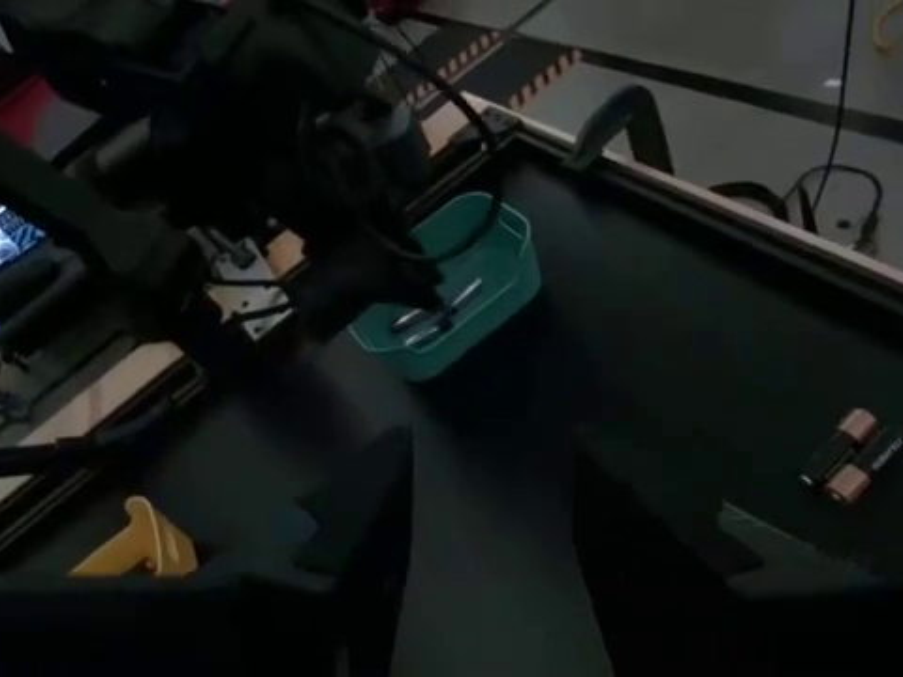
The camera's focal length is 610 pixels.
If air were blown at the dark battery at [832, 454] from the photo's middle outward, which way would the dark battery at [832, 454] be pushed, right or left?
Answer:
right
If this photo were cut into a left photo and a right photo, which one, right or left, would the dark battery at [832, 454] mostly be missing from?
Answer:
left
